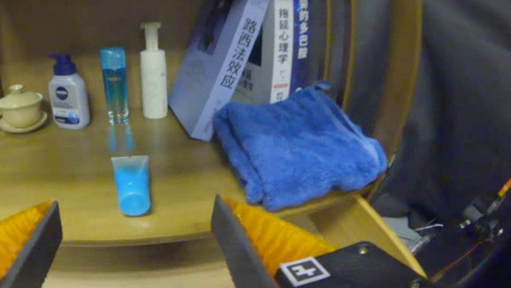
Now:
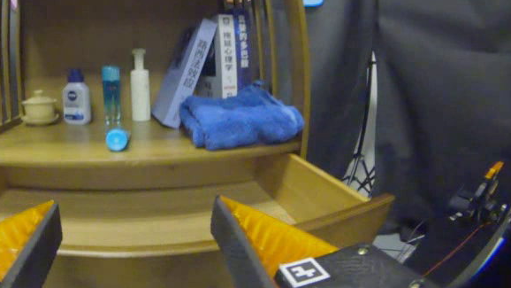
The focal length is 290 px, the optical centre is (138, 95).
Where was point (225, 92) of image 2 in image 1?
[275, 92]
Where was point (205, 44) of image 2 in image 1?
[254, 26]
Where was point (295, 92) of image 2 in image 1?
[382, 123]
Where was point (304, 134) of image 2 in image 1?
[380, 178]
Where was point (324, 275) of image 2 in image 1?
on the gripper
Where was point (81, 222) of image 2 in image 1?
[95, 285]
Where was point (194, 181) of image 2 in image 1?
hidden
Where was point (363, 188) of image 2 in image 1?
hidden
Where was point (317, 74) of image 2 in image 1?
[358, 50]
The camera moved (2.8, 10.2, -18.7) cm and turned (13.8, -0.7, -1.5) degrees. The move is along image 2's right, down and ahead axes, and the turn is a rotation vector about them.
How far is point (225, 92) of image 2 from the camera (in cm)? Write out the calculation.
Match in image 1: (275, 92)
Lens distortion: too large to triangulate
Depth ≈ 56.9 cm
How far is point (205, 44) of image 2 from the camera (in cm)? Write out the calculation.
Match in image 1: (254, 26)
Lens distortion: too large to triangulate
Depth ≈ 56.2 cm
